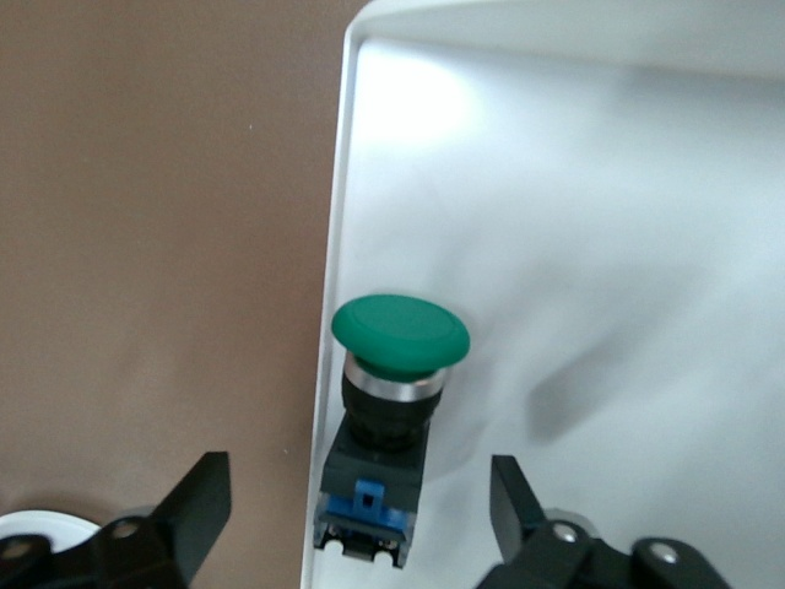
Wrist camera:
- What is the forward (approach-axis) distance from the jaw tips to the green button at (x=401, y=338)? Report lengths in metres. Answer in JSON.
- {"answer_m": 0.023}
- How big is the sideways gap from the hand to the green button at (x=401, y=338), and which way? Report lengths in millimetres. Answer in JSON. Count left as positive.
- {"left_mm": -13}
